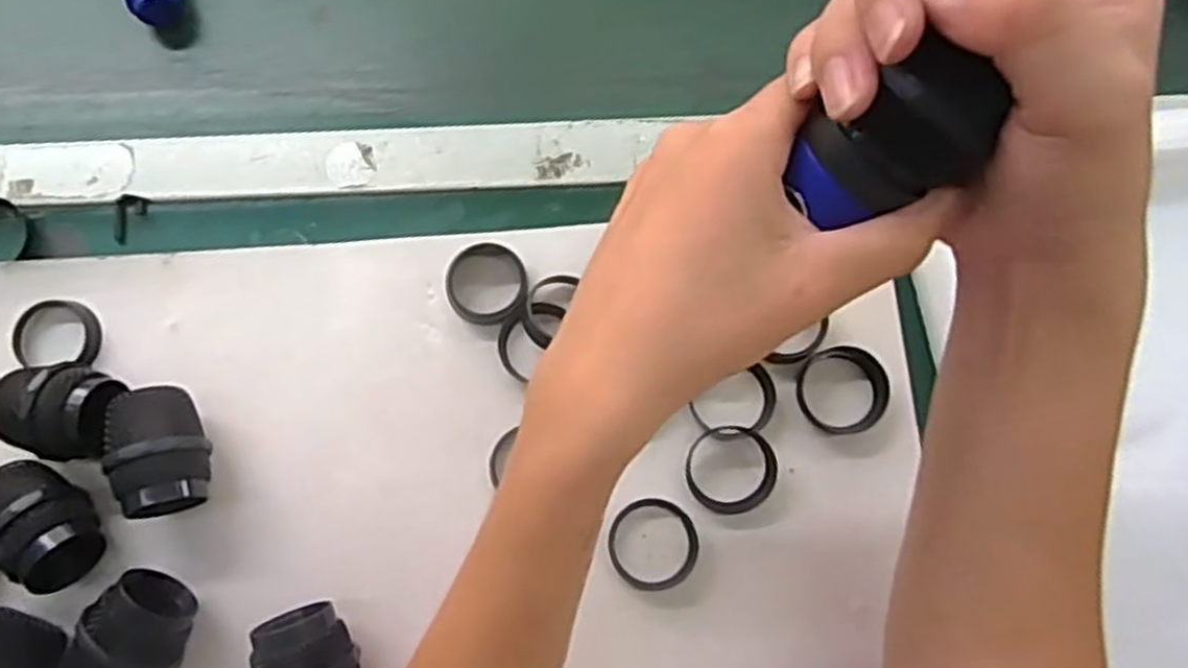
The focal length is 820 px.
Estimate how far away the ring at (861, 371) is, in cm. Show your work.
Endpoints: (795, 391), (890, 391)
Real size ≈ 4.8 cm
Size in pixels = 890 − 795 = 95 px
Depth = focal length × real size ÷ size in pixels = 820 × 4.8 ÷ 95 = 41.4 cm
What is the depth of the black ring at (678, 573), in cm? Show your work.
Endpoints: (653, 497), (653, 594)
Real size ≈ 4.7 cm
Size in pixels = 594 − 497 = 97 px
Depth = focal length × real size ÷ size in pixels = 820 × 4.7 ÷ 97 = 39.7 cm
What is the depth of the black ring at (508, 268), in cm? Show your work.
Endpoints: (486, 242), (486, 328)
Real size ≈ 4.6 cm
Size in pixels = 328 − 242 = 86 px
Depth = focal length × real size ÷ size in pixels = 820 × 4.6 ÷ 86 = 43.9 cm
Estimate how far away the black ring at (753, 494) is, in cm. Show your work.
Endpoints: (683, 471), (778, 471)
Real size ≈ 4.7 cm
Size in pixels = 778 − 683 = 95 px
Depth = focal length × real size ÷ size in pixels = 820 × 4.7 ÷ 95 = 40.6 cm
